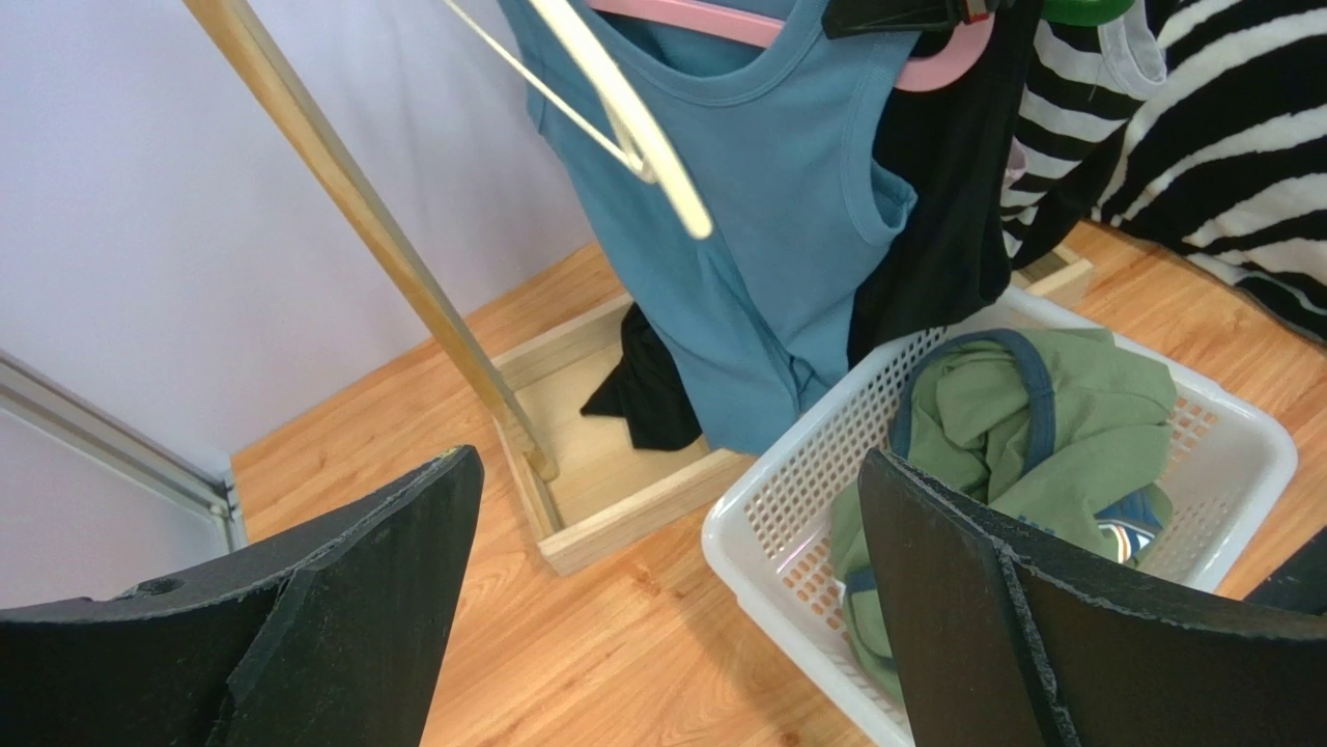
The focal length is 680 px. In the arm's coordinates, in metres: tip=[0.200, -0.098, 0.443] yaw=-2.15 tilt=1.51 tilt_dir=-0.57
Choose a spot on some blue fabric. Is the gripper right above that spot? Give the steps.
Blue fabric: pixel (767, 112)
Where the gripper would land: below the image
Offset right in the image ≈ 0.035 m
Offset up in the image ≈ 0.317 m
Image right, in the arm's axes = (cos(yaw), sin(yaw)) = (cos(-2.15), sin(-2.15)) = (-0.547, -0.837)
Image up, in the arm's axes = (-sin(yaw), cos(yaw)) = (0.837, -0.547)
Move = offset right × image right + offset up × image up = 0.035 × (-0.547, -0.837) + 0.317 × (0.837, -0.547) = (0.246, -0.203) m
Goal = tip + move = (0.200, -0.098) + (0.246, -0.203) = (0.446, -0.301) m
Length of the move = √(0.246² + (-0.203)²) = 0.319 m
Lined up (within 0.02 m)? 0.319 ≥ 0.02, so no
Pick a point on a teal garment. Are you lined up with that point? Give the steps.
Teal garment: pixel (1034, 411)
Where the gripper would land: below the image
Offset right in the image ≈ 0.199 m
Offset up in the image ≈ 0.197 m
Image right, in the arm's axes = (cos(yaw), sin(yaw)) = (cos(-2.15), sin(-2.15)) = (-0.547, -0.837)
Image up, in the arm's axes = (-sin(yaw), cos(yaw)) = (0.837, -0.547)
Move = offset right × image right + offset up × image up = 0.199 × (-0.547, -0.837) + 0.197 × (0.837, -0.547) = (0.056, -0.274) m
Goal = tip + move = (0.200, -0.098) + (0.056, -0.274) = (0.256, -0.372) m
Length of the move = √(0.056² + (-0.274)²) = 0.280 m
Lined up (within 0.02 m)? 0.280 ≥ 0.02, so no
